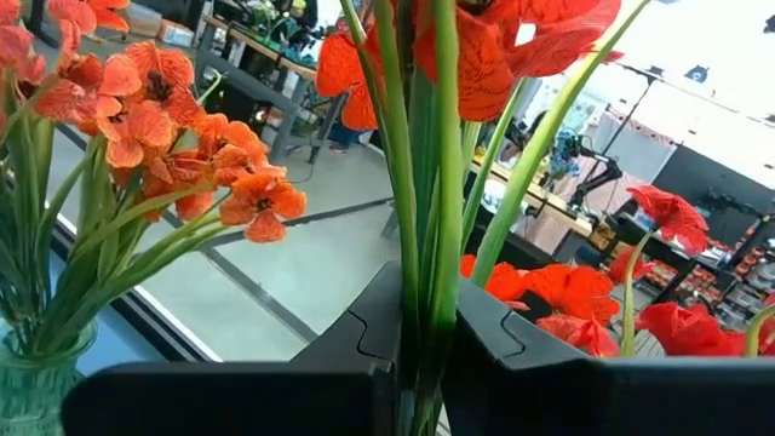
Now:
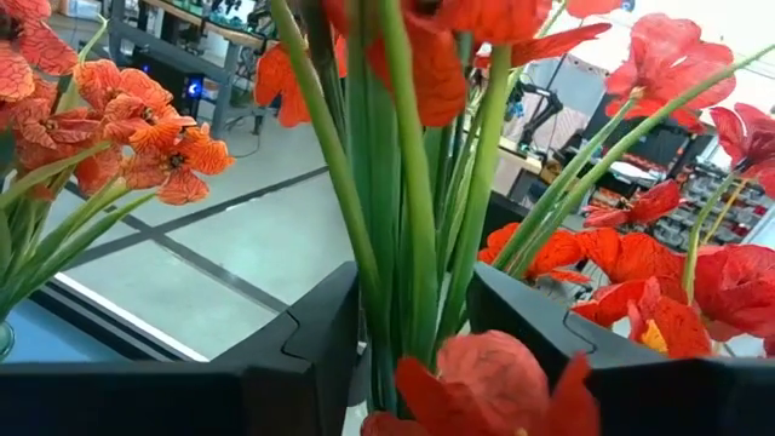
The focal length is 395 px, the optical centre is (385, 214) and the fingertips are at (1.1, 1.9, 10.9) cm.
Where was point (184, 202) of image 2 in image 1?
[264, 240]
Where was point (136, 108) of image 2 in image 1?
[241, 159]
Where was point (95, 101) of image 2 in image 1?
[206, 146]
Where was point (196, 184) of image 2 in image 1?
[277, 227]
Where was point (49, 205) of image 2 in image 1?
[149, 225]
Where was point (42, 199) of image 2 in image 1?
[148, 220]
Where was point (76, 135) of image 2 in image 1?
[189, 173]
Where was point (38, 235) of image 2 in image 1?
[136, 249]
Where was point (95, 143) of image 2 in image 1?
[200, 181]
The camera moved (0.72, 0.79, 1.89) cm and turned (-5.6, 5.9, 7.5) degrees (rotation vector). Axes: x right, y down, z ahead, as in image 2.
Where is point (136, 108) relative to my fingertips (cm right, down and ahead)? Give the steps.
Same point in image 1: (241, 159)
Lens distortion: small
With the camera's turn undone = (241, 159) rotated by (5.6, -5.9, -7.5) degrees = (181, 139)
Shift in x = 181 - 136 = 45 px
Pixels from centre = 181 - 385 = -204 px
Depth = (focal length × move right - pixels from centre × move ahead) / shift = (395 × 0.72 - (-204) × 1.89) / 45 = (284.4 - (-385.56)) / 45 = 669.96 / 45 = 14.9 cm
Right of the camera = (x - centre x) × depth / focal length = (136 - 385) × 14.9 / 395 = -9.4 cm
Down from the camera = (y - centre y) × depth / focal length = (108 - 214) × 14.9 / 395 = -4.0 cm
From the fingertips = (right, down, depth) - fingertips = (-9.4, -4.0, 14.9) - (1.1, 1.9, 10.9) = (-10.5, -5.9, 4.0) cm
Between the fingers? no
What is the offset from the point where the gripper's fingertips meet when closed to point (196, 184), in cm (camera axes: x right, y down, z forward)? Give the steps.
Same point in image 1: (277, 227)
Lens distortion: small
With the camera's turn undone = (277, 227) rotated by (5.6, -5.9, -7.5) degrees = (232, 205)
Shift in x = 232 - 196 = 36 px
Pixels from centre = 232 - 385 = -153 px
Depth = (focal length × move right - pixels from centre × move ahead) / shift = (395 × 0.72 - (-153) × 1.89) / 36 = (284.4 - (-289.17)) / 36 = 573.57 / 36 = 15.9 cm
Right of the camera = (x - centre x) × depth / focal length = (196 - 385) × 15.9 / 395 = -7.6 cm
Down from the camera = (y - centre y) × depth / focal length = (184 - 214) × 15.9 / 395 = -1.2 cm
From the fingertips = (right, down, depth) - fingertips = (-7.6, -1.2, 15.9) - (1.1, 1.9, 10.9) = (-8.7, -3.1, 5.0) cm
Between the fingers? no
